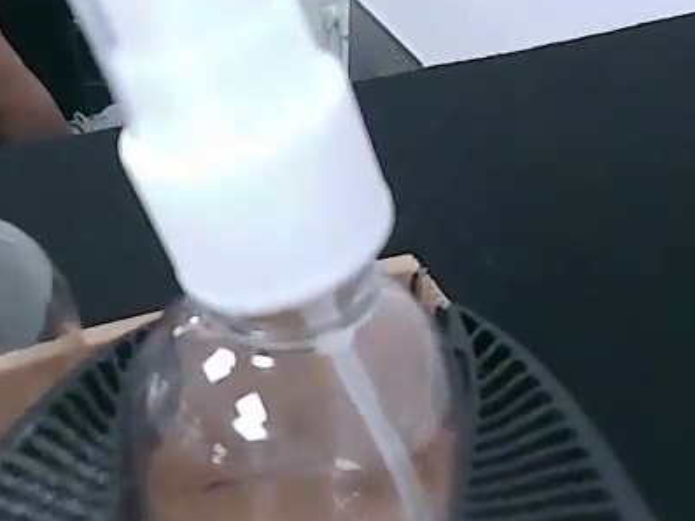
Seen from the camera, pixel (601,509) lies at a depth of 9.0 centimetres.
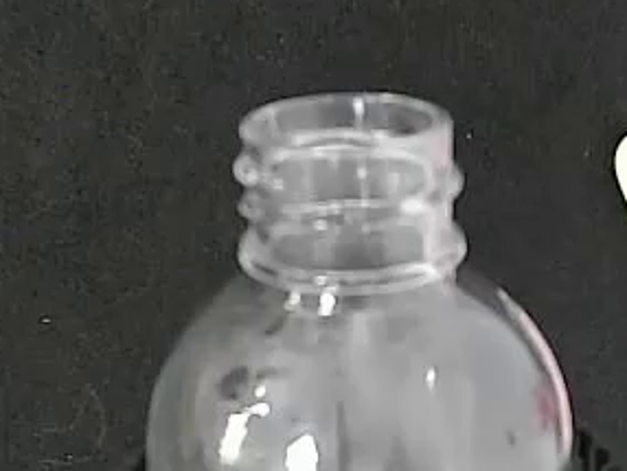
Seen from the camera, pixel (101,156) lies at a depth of 19.6 centimetres.
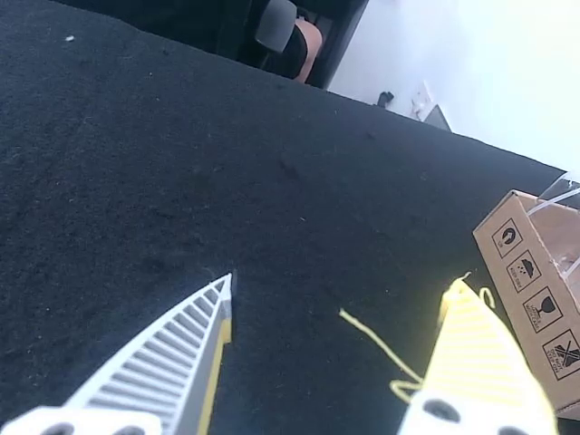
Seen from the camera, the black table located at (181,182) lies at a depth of 29.0 centimetres.
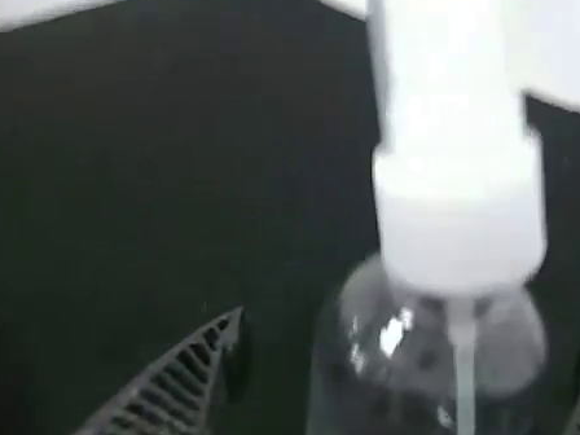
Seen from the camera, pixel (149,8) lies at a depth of 38.1 centimetres.
